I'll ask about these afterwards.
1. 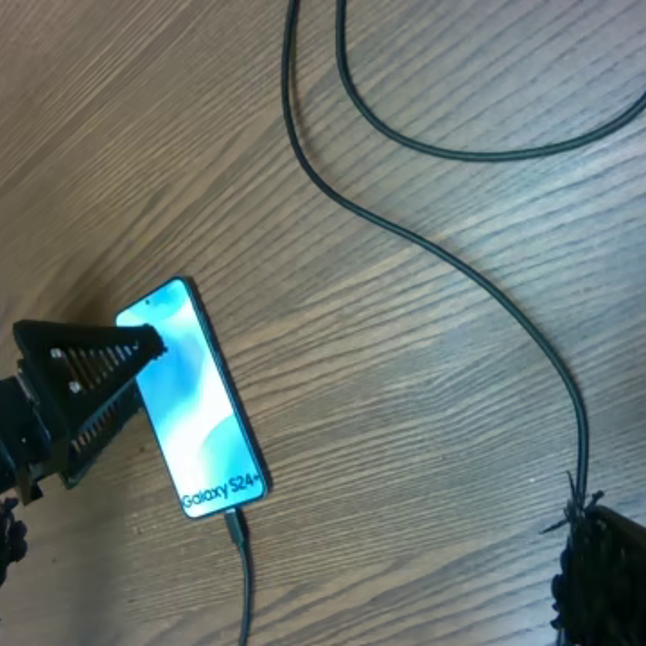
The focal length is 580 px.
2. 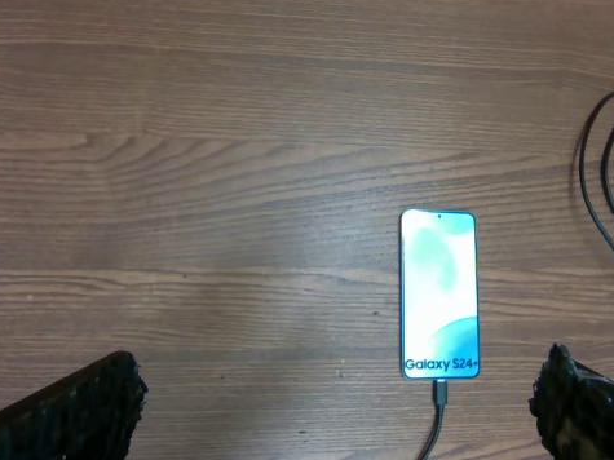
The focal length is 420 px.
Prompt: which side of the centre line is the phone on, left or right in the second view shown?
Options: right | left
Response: right

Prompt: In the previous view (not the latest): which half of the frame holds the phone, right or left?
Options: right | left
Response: left

